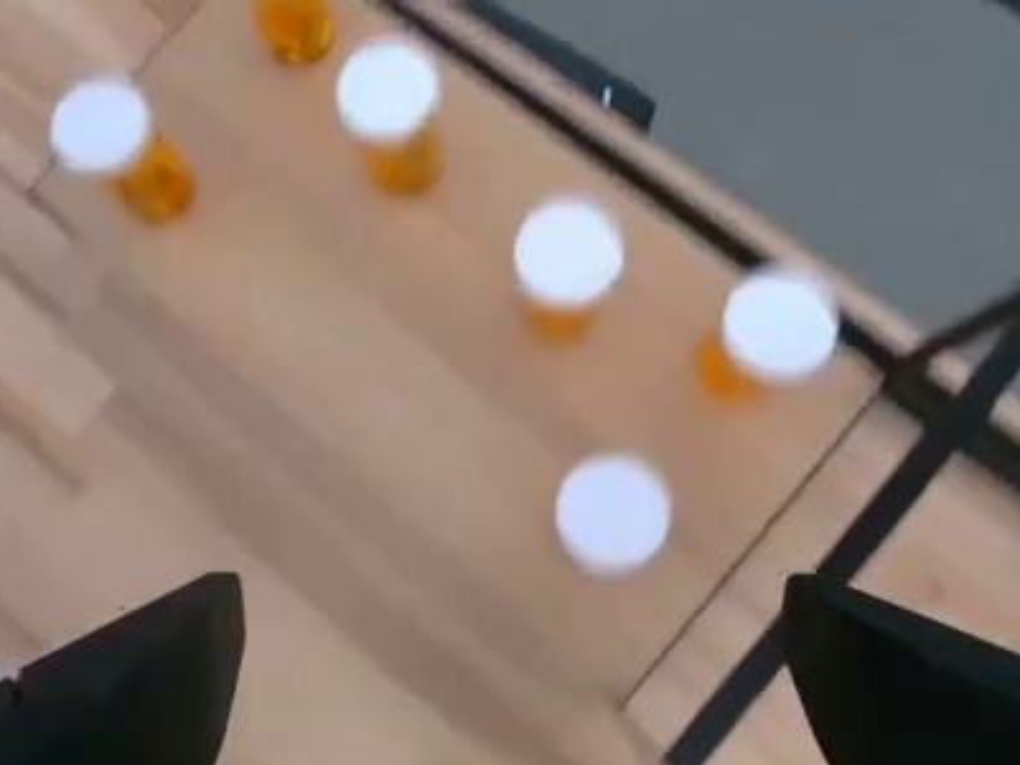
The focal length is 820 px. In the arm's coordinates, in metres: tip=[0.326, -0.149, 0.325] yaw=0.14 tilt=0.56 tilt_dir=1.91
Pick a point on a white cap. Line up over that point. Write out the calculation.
White cap: pixel (611, 496)
Where the gripper would land: (539, 613)
Error right in the image ≈ 0.030 m
Error up in the image ≈ 0.045 m
Image right, in the arm's axes = (cos(yaw), sin(yaw)) = (cos(0.14), sin(0.14)) = (0.990, 0.140)
Image up, in the arm's axes = (-sin(yaw), cos(yaw)) = (-0.140, 0.990)
Move = error right * image right + error up * image up = 0.030 * (0.990, 0.140) + 0.045 * (-0.140, 0.990) = (0.023, 0.049) m
New position = tip + move = (0.326, -0.149) + (0.023, 0.049) = (0.349, -0.100) m
Distance to move = sqrt(0.023^2 + 0.049^2) = 0.054 m
Lined up already (within 0.02 m)? 0.054 >= 0.02, so no
